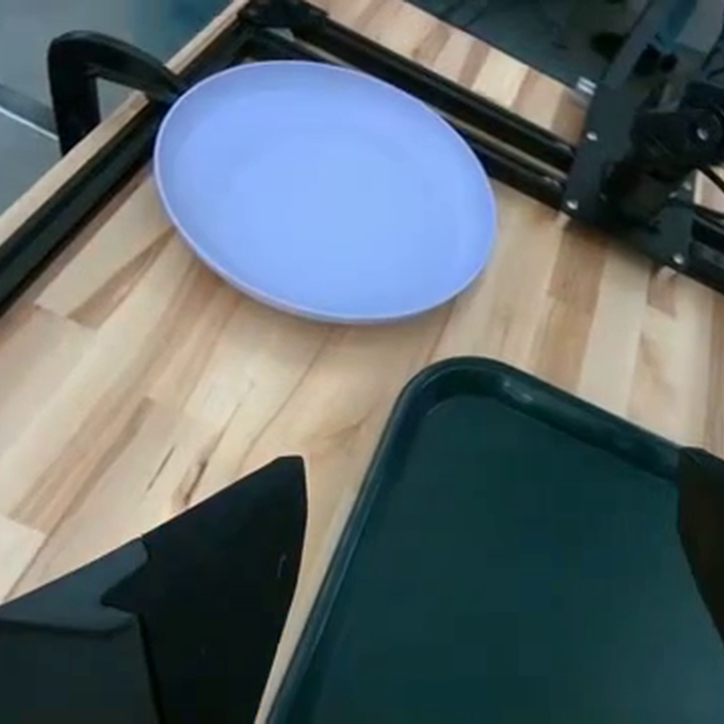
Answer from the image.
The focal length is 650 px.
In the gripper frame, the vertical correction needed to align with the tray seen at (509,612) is 21.5 centimetres down.
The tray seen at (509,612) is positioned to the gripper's right.
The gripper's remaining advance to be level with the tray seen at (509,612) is 22.0 centimetres.
